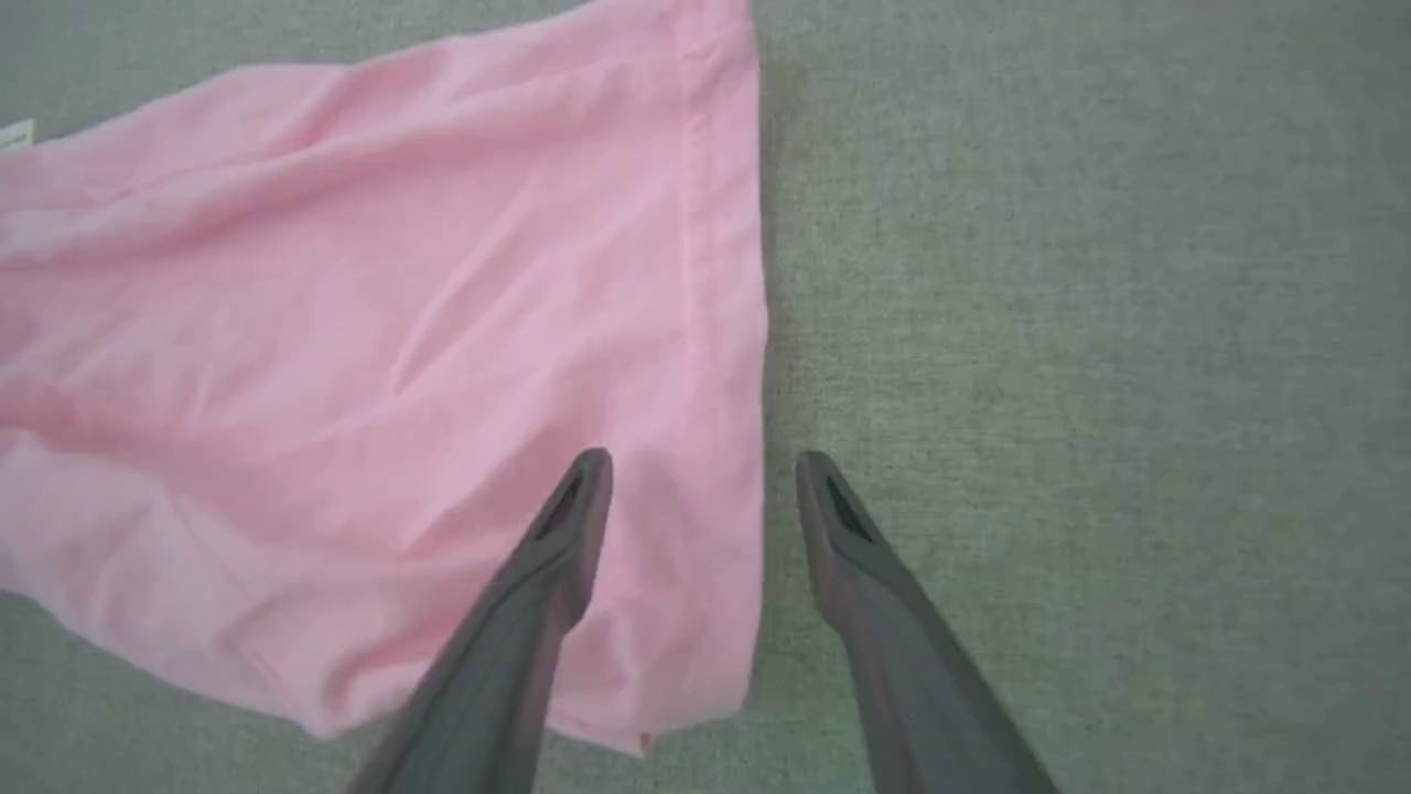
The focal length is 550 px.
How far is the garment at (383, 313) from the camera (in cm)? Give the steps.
True size: about 16.6 cm
Edge pixels: (383, 57), (383, 712)
Size in pixels = 712 - 57 = 655 px
Depth = focal length * true size / size in pixels = 550 * 16.6 / 655 = 13.9 cm
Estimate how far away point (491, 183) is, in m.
0.144
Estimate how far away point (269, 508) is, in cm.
13.2
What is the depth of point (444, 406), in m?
0.133
